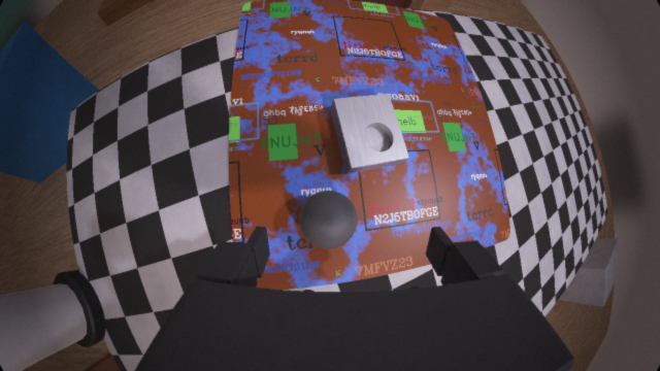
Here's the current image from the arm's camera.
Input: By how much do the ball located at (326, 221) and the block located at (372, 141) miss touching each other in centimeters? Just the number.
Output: 2
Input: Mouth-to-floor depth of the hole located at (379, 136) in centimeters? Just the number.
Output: 1
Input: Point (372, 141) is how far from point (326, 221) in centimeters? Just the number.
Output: 9
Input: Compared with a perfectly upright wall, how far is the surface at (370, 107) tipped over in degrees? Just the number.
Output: 90
